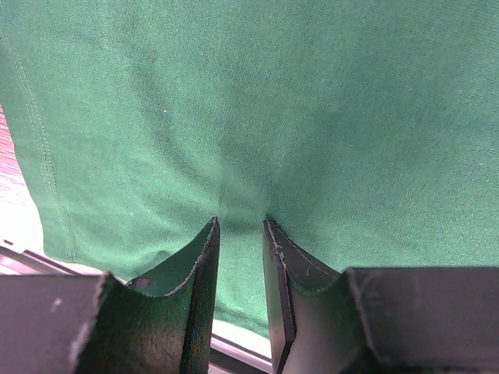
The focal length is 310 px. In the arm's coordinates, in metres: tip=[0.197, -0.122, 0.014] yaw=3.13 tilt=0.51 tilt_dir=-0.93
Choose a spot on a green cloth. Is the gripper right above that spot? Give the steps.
Green cloth: pixel (340, 118)
Going straight down, the gripper lands at: (245, 222)
Offset right in the picture ≈ 0.038 m
Offset up in the picture ≈ 0.055 m
Picture right, in the arm's axes = (cos(yaw), sin(yaw)) = (cos(3.13), sin(3.13)) = (-1.000, 0.012)
Picture up, in the arm's axes = (-sin(yaw), cos(yaw)) = (-0.012, -1.000)
Move = offset right * picture right + offset up * picture up = 0.038 * (-1.000, 0.012) + 0.055 * (-0.012, -1.000) = (-0.039, -0.055) m
Target = tip + move = (0.197, -0.122) + (-0.039, -0.055) = (0.158, -0.177) m
Length of the move = sqrt((-0.039)^2 + (-0.055)^2) = 0.067 m
Lined up (within 0.02 m)? 0.067 >= 0.02, so no
